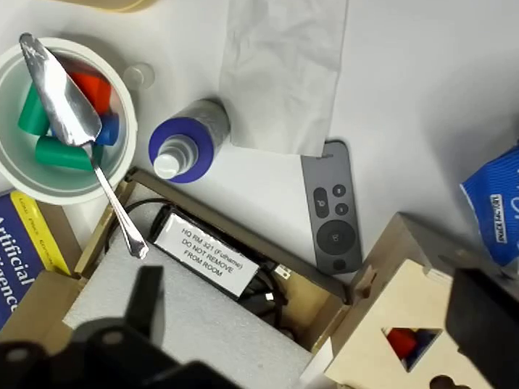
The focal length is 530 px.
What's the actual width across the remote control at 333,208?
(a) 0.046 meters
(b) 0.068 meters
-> a
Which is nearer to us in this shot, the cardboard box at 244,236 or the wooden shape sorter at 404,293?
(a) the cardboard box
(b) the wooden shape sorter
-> b
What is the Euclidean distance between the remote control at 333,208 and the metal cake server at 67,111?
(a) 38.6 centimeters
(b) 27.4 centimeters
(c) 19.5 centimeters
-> b
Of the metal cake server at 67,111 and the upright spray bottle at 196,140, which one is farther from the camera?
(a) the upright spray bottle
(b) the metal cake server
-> b
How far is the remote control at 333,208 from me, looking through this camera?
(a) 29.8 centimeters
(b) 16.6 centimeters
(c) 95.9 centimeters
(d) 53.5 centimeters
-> d
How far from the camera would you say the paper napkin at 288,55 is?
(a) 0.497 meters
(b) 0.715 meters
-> a
